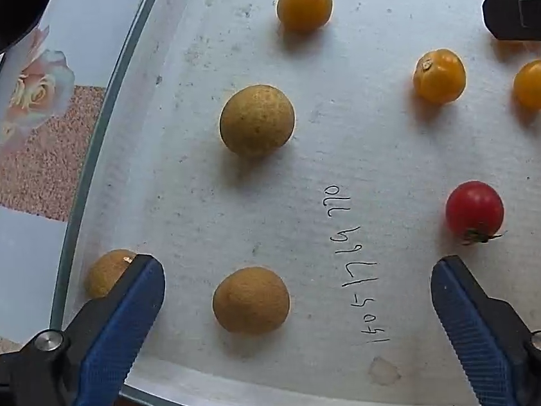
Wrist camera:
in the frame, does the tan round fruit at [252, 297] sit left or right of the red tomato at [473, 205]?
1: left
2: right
1
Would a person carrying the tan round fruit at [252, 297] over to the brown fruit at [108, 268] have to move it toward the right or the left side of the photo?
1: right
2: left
2
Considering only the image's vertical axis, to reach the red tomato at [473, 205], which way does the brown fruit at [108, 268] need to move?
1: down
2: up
2
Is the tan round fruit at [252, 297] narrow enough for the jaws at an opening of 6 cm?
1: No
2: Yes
2
